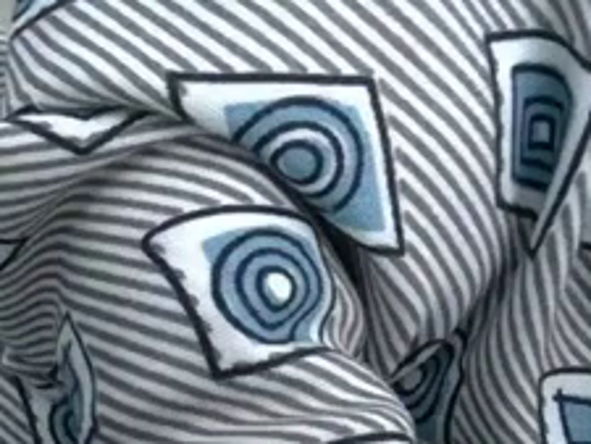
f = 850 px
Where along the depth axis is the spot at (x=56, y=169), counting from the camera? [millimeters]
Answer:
83
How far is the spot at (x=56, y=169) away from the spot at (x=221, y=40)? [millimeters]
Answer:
21
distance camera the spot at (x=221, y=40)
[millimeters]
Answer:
89
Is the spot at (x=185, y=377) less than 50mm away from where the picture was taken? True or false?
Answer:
False
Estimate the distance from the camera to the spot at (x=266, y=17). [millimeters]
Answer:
90
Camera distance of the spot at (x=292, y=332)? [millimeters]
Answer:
81
